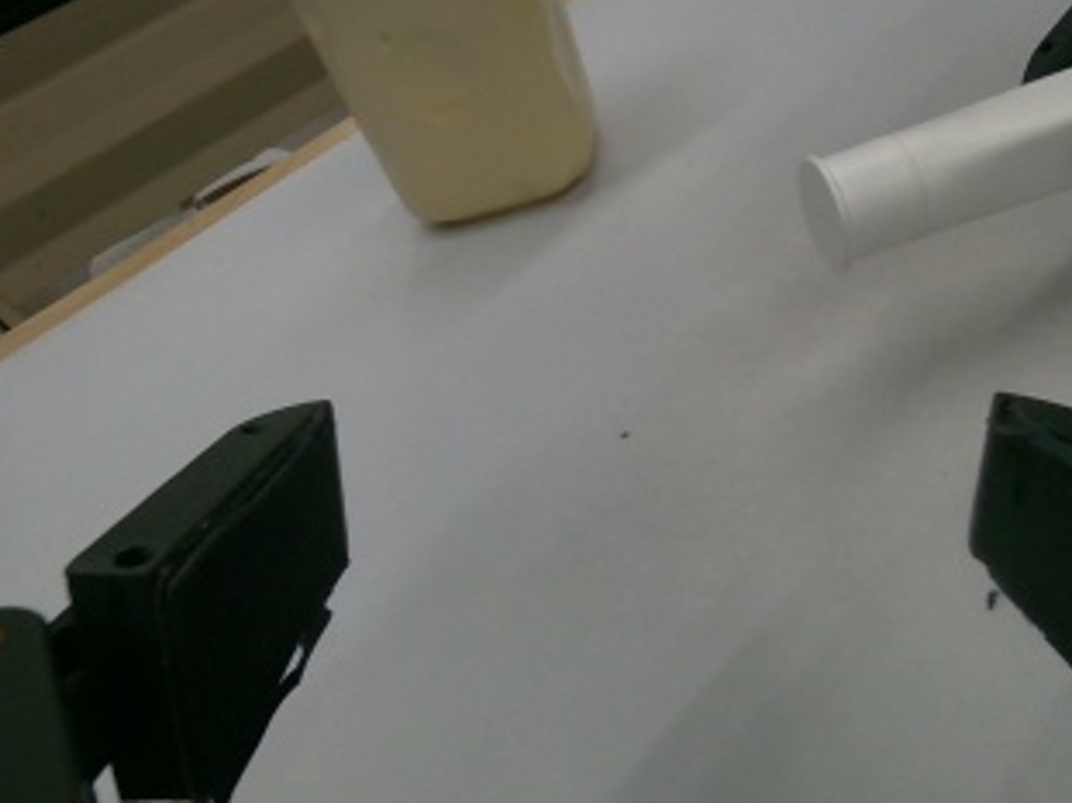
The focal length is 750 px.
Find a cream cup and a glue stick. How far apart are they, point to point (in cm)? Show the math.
Cream cup: at (442, 80), depth: about 26.3 cm
Glue stick: at (953, 153), depth: about 15.7 cm
Difference in the image plane: about 14.0 cm
Depth difference = 26.3 - 15.7 = 10.6 cm
Total distance = sqrt(difference in the image plane^2 + depth difference^2) = sqrt(14.0^2 + 10.6^2) = 17.6 cm
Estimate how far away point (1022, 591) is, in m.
0.086
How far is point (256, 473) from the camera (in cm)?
7.6
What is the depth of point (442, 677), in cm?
17.1
